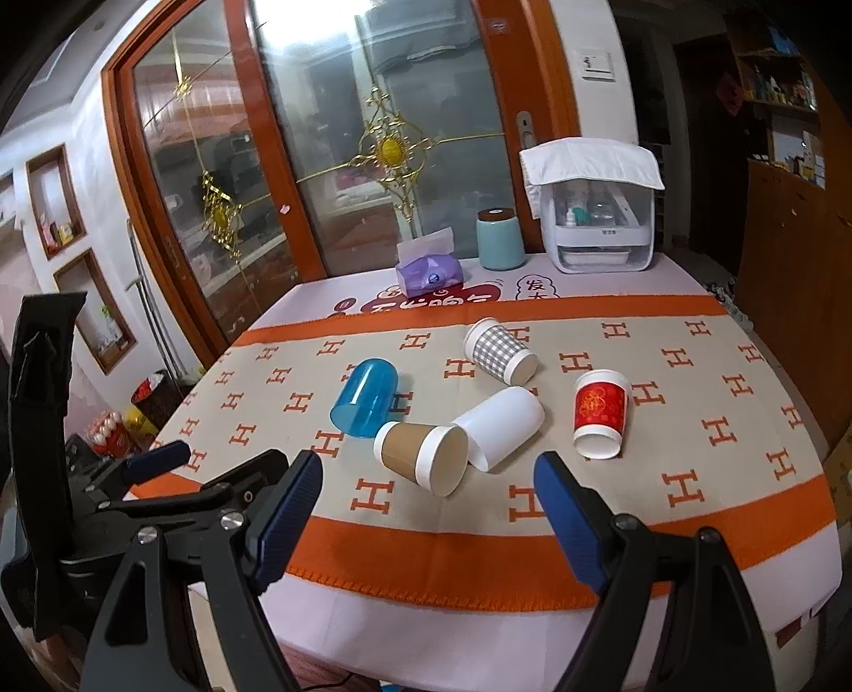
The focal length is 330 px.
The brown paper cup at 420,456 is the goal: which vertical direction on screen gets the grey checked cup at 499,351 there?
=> down
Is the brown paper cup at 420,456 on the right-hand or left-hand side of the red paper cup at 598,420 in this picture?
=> left
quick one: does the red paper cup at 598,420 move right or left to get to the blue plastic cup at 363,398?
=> left
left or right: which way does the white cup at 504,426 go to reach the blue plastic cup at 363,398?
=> left
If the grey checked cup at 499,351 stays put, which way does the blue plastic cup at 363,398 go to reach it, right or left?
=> right
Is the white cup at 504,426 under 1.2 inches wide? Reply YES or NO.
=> NO
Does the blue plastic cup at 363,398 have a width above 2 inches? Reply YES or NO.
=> YES
